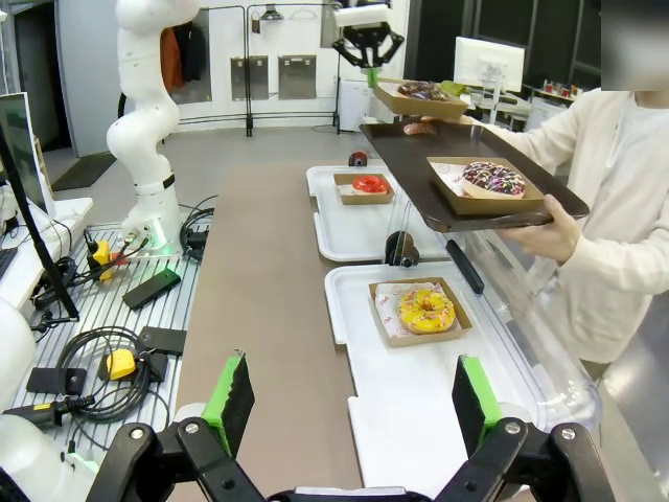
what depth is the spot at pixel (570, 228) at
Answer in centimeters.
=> 41.9 centimeters
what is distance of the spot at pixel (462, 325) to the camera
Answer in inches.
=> 23.6 inches
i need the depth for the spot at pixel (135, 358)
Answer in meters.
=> 0.679 meters
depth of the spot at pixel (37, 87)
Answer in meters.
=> 3.058 meters
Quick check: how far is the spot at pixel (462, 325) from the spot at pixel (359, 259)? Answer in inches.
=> 9.4 inches
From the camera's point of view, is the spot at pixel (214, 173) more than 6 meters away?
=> nope
